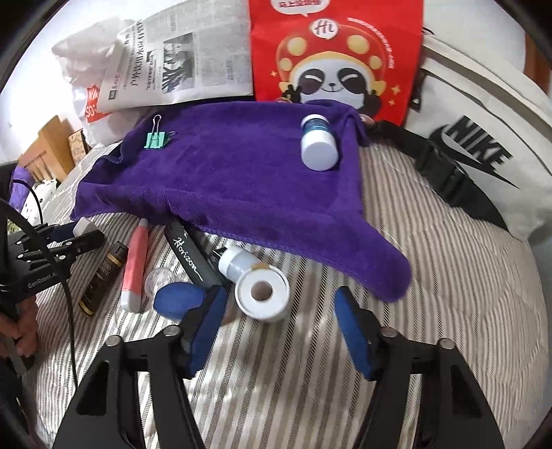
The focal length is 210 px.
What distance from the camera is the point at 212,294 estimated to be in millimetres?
99

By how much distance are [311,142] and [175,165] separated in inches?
6.53

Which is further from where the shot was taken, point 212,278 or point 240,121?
point 240,121

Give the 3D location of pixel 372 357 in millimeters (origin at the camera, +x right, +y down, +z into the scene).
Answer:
(34, 45, 65)

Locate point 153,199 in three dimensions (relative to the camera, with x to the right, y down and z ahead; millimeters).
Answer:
(-106, -30, 153)

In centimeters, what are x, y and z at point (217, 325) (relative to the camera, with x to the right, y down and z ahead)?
(-3.0, 4.4, 9.4)

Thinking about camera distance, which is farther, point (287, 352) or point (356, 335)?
point (287, 352)

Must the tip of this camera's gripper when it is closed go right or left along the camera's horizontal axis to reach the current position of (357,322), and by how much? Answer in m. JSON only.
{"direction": "right", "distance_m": 0.032}

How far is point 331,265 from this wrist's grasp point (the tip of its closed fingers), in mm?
43

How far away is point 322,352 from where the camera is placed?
0.12 m

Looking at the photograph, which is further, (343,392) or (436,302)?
(436,302)

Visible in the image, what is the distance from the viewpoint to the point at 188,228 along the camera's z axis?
16.4 centimetres

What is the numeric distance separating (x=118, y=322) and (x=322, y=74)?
349mm

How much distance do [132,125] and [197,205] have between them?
35.3 centimetres

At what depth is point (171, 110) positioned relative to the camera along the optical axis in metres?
0.28

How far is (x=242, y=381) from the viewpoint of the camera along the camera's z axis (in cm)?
10.5

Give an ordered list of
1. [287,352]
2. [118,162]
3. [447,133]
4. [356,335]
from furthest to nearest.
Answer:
[118,162] > [447,133] > [287,352] > [356,335]

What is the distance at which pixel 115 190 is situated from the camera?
0.542 feet

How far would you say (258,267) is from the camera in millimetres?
118

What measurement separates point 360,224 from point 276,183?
102 mm

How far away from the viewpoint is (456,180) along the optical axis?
6.64 inches

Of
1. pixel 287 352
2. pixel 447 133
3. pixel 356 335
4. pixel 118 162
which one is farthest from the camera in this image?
pixel 118 162

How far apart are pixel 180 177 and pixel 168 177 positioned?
0.059 ft

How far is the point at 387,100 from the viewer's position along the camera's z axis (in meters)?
0.22

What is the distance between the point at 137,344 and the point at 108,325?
104mm

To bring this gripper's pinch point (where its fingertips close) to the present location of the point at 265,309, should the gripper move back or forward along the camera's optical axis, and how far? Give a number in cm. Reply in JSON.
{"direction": "back", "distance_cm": 2.3}

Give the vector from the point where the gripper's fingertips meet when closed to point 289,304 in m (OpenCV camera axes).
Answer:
(0.005, 0.009, 0.005)
